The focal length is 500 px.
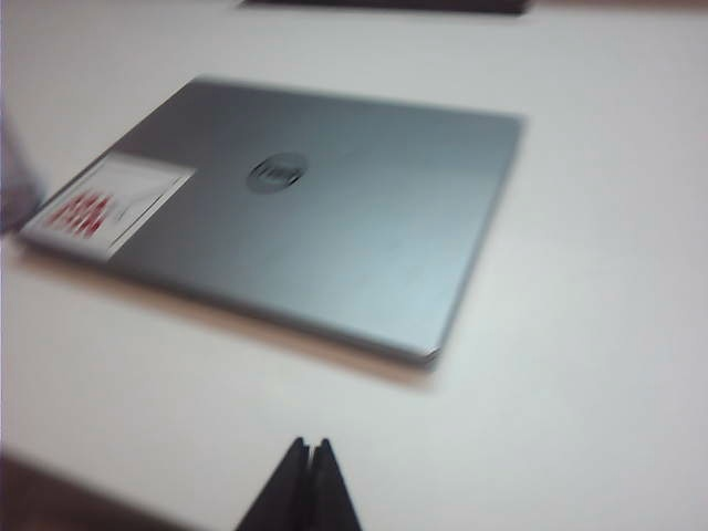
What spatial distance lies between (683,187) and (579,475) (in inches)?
8.94

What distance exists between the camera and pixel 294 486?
84 millimetres

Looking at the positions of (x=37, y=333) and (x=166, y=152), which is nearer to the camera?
(x=37, y=333)

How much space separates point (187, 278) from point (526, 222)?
22.4cm

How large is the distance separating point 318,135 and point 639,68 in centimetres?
30.2

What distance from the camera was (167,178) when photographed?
387 mm

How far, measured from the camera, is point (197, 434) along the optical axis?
0.861 feet

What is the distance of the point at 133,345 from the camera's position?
0.31 m

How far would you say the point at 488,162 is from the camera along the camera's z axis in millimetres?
359

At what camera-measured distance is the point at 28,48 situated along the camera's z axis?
663mm

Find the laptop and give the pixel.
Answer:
(299, 205)

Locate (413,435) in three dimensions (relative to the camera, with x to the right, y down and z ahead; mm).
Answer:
(26, 85, 250)

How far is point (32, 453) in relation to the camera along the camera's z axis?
0.871 feet

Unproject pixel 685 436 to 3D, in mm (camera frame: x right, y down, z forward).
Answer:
(152, 81, 235)

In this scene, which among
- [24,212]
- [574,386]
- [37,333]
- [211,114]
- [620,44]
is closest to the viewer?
[574,386]

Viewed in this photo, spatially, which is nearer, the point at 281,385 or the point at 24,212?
the point at 281,385

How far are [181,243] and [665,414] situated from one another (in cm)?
29.4

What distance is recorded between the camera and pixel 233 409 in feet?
0.89
